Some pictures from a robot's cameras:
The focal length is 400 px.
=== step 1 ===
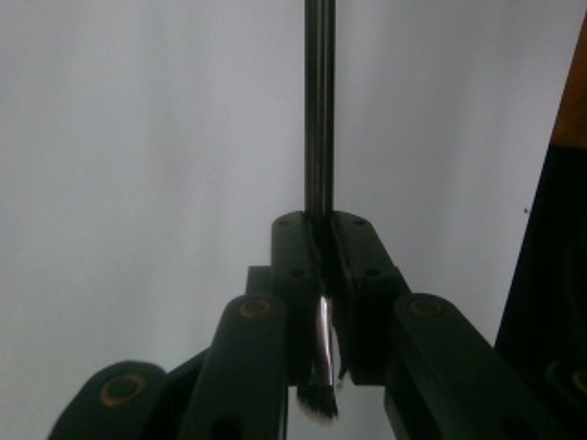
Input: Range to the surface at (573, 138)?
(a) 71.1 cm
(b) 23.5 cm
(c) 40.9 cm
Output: b
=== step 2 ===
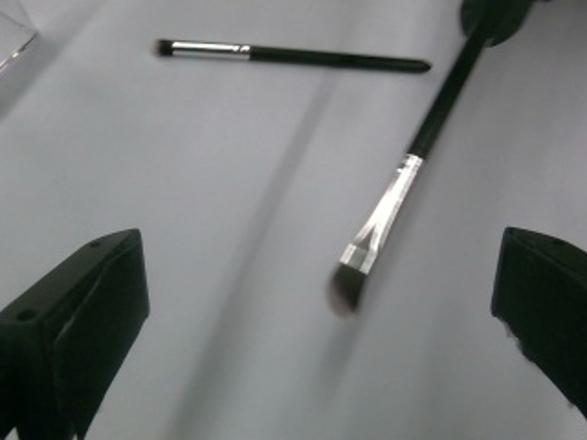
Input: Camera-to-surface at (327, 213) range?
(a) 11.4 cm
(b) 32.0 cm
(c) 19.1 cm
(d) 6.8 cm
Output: c
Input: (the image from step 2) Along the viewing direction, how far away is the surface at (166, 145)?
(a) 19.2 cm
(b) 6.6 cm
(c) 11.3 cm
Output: a
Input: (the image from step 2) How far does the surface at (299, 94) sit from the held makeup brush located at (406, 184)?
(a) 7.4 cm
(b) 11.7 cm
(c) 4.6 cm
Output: a
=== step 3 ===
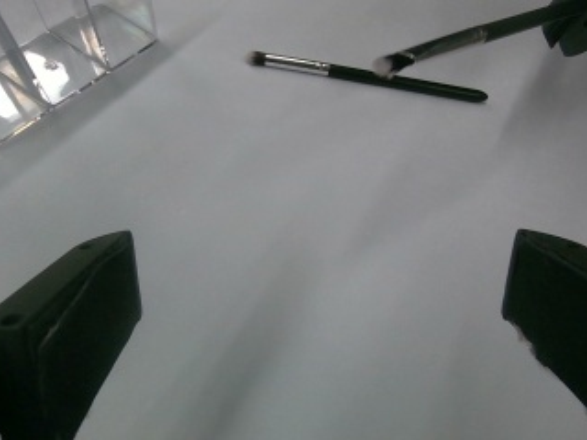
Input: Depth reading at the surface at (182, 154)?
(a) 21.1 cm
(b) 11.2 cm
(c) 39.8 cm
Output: a
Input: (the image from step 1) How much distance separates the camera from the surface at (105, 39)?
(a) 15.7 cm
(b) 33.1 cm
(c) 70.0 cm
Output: a
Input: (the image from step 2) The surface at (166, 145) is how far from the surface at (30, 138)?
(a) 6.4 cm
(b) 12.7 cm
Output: a
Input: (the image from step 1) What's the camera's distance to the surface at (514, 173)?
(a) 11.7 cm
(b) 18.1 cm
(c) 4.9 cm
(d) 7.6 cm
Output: b
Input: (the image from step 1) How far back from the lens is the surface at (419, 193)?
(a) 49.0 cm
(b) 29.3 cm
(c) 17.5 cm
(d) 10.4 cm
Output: c
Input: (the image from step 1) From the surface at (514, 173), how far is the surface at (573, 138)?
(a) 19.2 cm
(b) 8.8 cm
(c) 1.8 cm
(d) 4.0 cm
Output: b
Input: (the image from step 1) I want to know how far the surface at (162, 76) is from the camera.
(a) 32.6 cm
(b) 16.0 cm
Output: b
